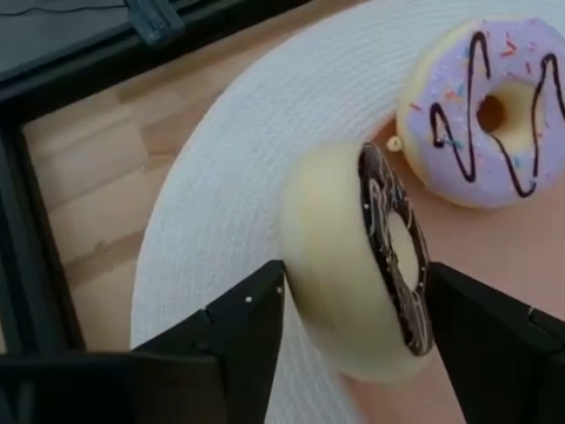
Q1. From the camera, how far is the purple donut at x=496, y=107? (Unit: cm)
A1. 16.4

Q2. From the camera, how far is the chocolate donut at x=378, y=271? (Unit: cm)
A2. 9.3

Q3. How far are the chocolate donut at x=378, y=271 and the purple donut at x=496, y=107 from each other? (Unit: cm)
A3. 11.2

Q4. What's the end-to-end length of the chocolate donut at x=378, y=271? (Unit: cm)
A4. 6.8

